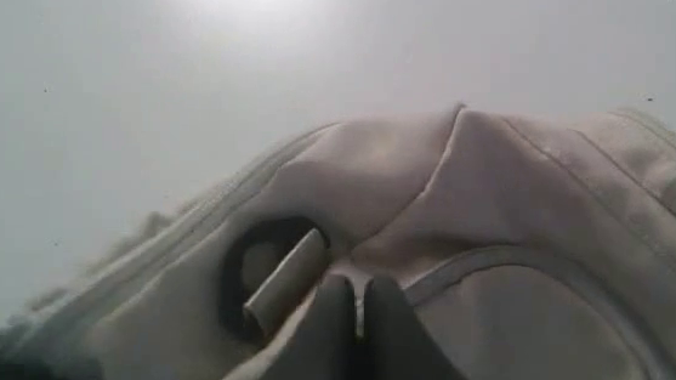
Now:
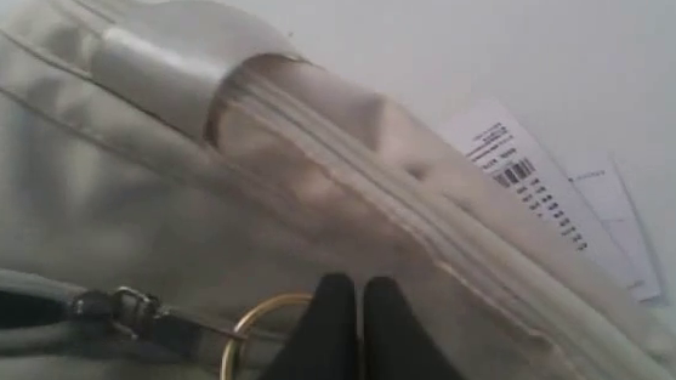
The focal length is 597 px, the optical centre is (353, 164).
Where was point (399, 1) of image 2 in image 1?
out of view
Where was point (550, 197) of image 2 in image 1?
out of view
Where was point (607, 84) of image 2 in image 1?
out of view
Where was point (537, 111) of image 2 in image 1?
out of view
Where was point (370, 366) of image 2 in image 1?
on the gripper
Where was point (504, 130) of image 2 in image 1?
out of view
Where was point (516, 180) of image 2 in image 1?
out of view
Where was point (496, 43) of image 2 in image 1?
out of view
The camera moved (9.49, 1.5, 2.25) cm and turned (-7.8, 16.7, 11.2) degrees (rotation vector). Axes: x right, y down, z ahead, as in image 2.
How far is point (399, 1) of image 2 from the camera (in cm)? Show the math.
Match in image 1: out of view, so can't triangulate
Depth by eye ≈ 32.3 cm
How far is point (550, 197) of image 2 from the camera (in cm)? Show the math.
Match in image 1: out of view, so can't triangulate
Depth by eye ≈ 26.9 cm
